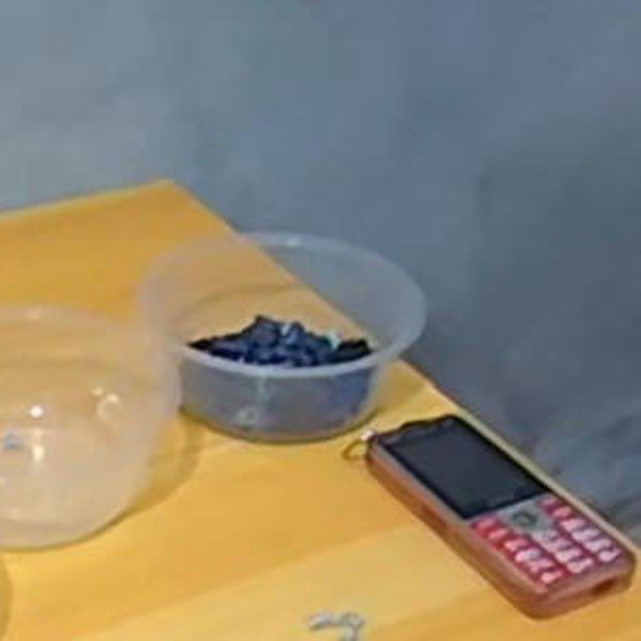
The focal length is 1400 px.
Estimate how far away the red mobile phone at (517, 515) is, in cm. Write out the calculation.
Edges: (380, 431), (600, 599)
Physical size across the view ≈ 12.6 cm
Apparent size = sqrt((600 - 380)^2 + (599 - 431)^2) = 277 px
Distance = focal length * physical size / apparent size = 1400 * 12.6 / 277 = 63.7 cm
